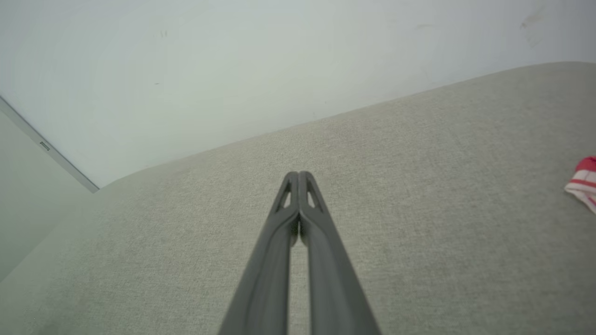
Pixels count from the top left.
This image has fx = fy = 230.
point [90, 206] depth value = 0.519 meters
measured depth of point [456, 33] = 0.456 meters
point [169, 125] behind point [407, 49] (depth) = 0.207 meters
